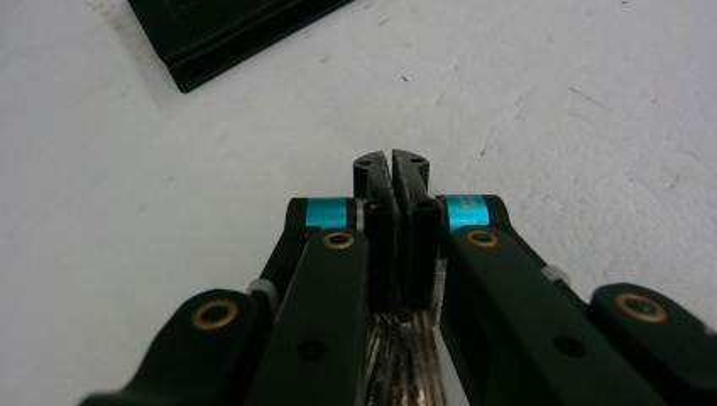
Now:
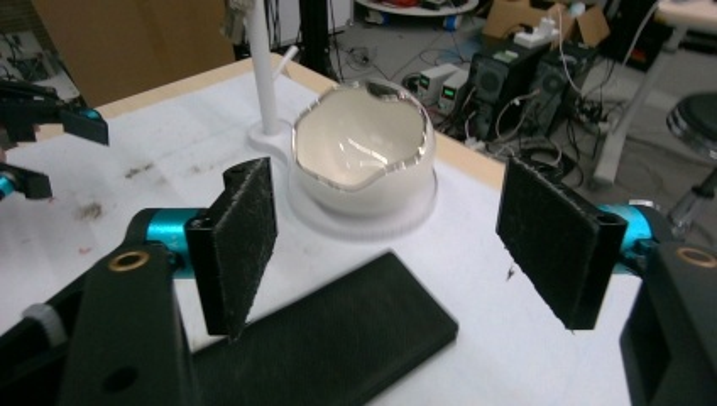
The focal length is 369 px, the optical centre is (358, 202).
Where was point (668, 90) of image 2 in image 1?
out of view
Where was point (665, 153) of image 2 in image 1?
out of view
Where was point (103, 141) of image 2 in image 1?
out of view
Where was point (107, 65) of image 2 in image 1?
out of view
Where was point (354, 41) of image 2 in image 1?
out of view
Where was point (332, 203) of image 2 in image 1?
out of view
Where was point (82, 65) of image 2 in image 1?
out of view
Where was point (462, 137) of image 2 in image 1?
out of view
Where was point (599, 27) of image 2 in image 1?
out of view
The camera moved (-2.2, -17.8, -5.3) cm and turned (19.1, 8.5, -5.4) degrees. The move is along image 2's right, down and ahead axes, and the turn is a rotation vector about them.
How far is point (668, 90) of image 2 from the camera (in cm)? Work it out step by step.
Same point in image 1: out of view, so can't triangulate
Estimated depth ~ 201.1 cm
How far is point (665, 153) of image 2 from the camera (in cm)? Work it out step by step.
Same point in image 1: out of view, so can't triangulate
Estimated depth ~ 161.8 cm
